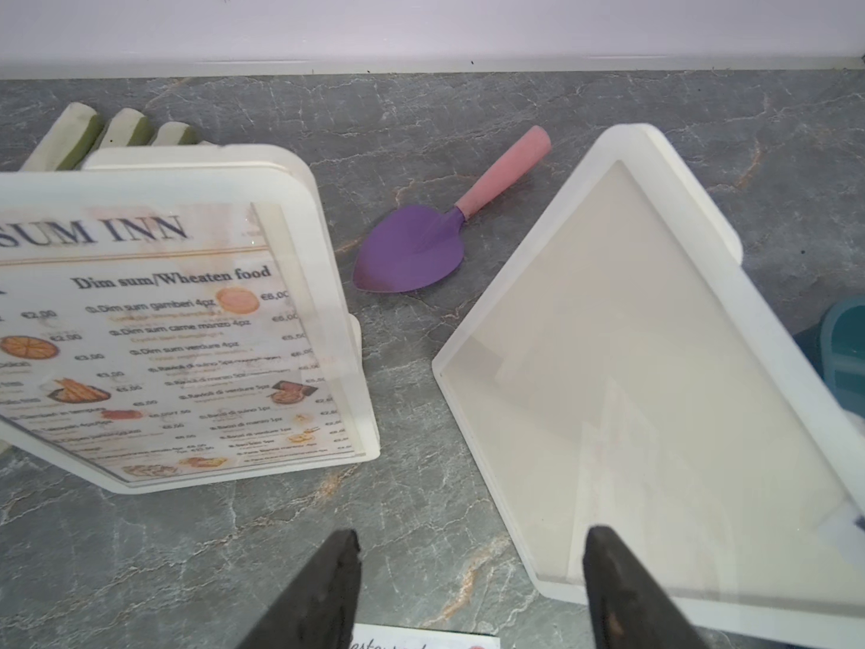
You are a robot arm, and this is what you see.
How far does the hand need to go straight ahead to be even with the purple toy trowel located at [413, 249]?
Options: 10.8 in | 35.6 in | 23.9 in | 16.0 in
10.8 in

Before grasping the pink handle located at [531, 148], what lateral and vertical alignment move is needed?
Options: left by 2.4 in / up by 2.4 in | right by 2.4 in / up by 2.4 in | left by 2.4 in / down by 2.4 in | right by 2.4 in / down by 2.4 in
right by 2.4 in / up by 2.4 in

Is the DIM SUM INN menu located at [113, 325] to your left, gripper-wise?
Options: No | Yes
Yes

